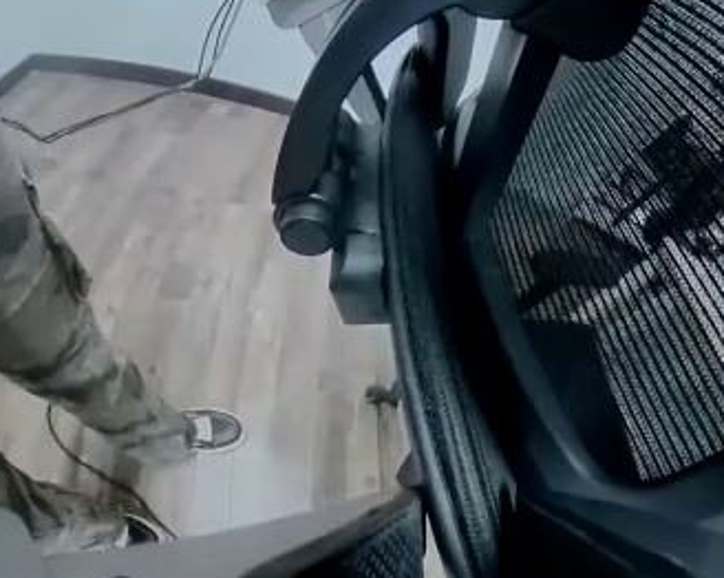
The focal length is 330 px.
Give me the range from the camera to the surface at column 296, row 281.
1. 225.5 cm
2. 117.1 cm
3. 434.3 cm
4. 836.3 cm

2

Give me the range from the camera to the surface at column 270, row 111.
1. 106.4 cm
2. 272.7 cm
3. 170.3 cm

3

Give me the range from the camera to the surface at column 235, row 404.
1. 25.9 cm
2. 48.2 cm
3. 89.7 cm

3

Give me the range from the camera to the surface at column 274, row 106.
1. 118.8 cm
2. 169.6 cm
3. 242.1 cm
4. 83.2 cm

2

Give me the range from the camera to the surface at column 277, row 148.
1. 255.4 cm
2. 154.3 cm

2

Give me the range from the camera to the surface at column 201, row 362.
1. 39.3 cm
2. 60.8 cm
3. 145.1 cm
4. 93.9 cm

4

